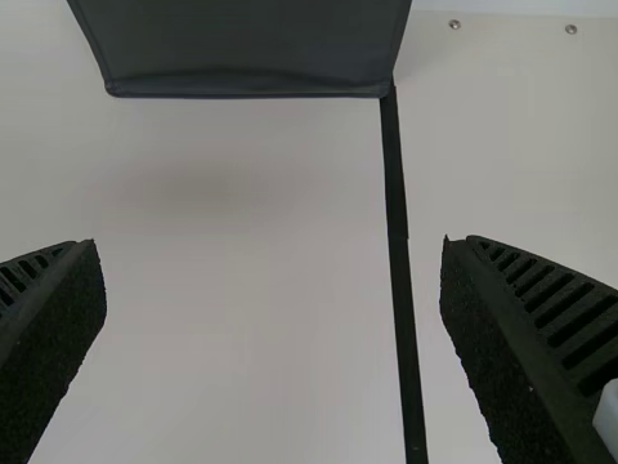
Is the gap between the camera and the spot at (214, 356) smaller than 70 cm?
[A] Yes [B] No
[A]

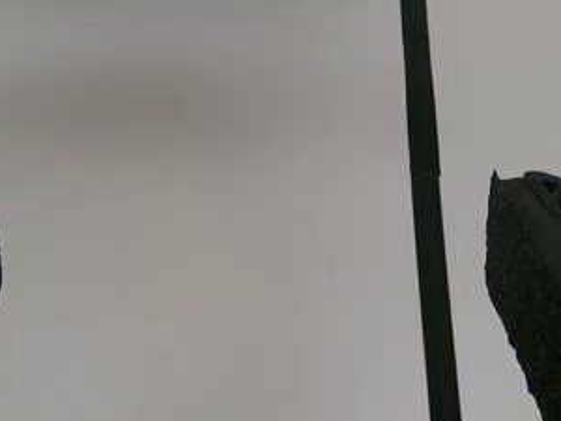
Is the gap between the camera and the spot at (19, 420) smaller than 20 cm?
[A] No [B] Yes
[A]

